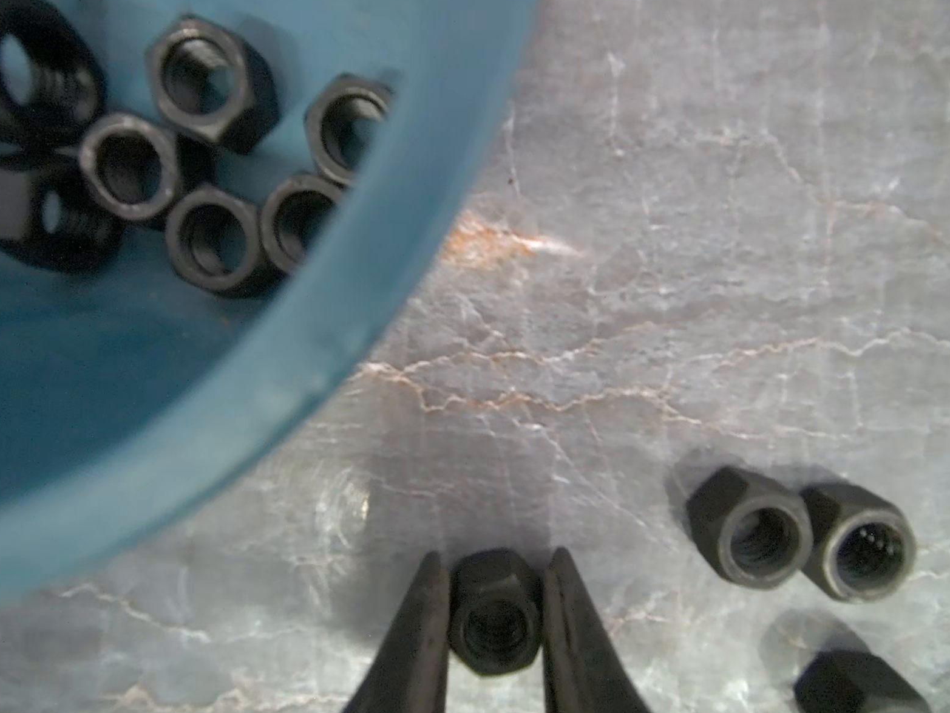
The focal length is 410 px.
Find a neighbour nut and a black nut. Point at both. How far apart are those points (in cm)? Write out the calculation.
Neighbour nut: at (848, 685), depth ≈ 9.3 cm
Black nut: at (861, 561), depth ≈ 9.1 cm
Difference in the image plane ≈ 2.8 cm
Depth difference = 9.3 − 9.1 = 0.2 cm
Straight-line distance = √(difference in the image plane² + depth difference²) = √(2.8² + 0.2²) = 2.8 cm
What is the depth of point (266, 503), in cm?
9.2
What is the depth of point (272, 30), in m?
0.078
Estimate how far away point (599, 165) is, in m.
0.085
